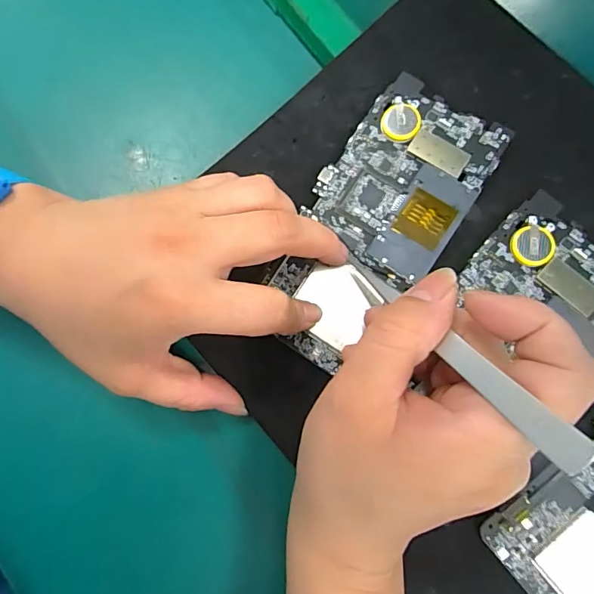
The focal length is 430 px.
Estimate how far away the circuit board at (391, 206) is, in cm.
22.6
